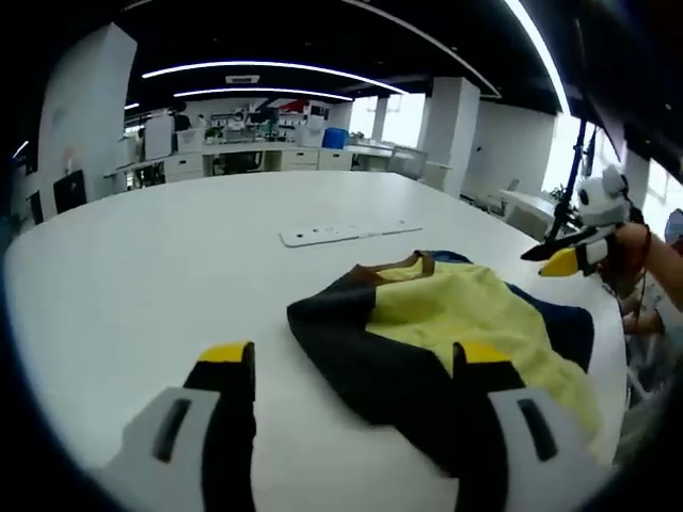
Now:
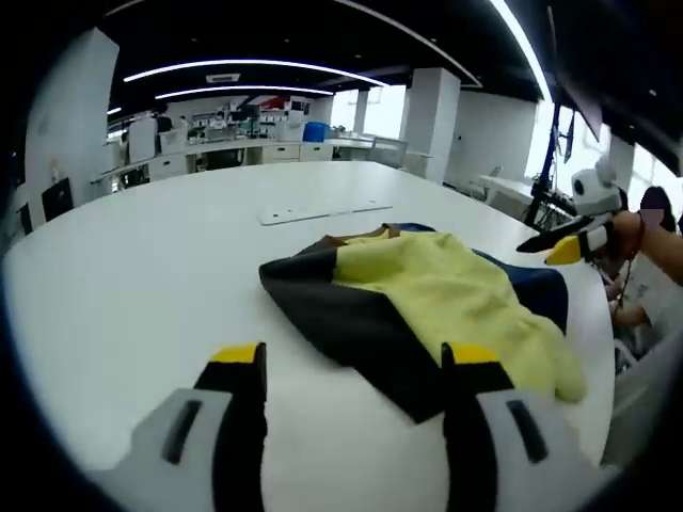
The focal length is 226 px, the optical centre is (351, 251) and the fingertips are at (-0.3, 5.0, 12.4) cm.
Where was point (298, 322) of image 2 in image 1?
[329, 375]
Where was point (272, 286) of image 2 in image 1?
[302, 332]
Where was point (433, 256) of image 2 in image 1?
[471, 294]
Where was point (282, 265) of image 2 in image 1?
[313, 307]
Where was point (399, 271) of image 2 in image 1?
[437, 313]
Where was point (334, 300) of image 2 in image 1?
[369, 350]
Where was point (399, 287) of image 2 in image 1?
[437, 331]
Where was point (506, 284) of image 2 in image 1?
[540, 325]
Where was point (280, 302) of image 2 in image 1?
[309, 351]
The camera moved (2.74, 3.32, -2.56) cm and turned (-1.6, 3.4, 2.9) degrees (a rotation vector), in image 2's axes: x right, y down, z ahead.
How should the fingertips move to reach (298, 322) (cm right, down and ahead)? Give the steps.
In image 1: (329, 375)
Lens distortion: too large to triangulate
Depth ≈ 17.6 cm
Right of the camera ≈ -4.4 cm
Down from the camera ≈ 5.8 cm
From the fingertips = (right, down, depth) - fingertips = (-4.4, 5.8, 17.6) - (-0.3, 5.0, 12.4) = (-4.1, 0.8, 5.2) cm
Would closing now pinch that exact spot? no
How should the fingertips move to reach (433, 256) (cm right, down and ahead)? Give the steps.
In image 1: (471, 294)
Lens distortion: too large to triangulate
Depth ≈ 26.4 cm
Right of the camera ≈ 10.1 cm
Down from the camera ≈ 0.6 cm
From the fingertips = (right, down, depth) - fingertips = (10.1, 0.6, 26.4) - (-0.3, 5.0, 12.4) = (10.4, -4.4, 14.0) cm
Would closing now pinch that exact spot? no
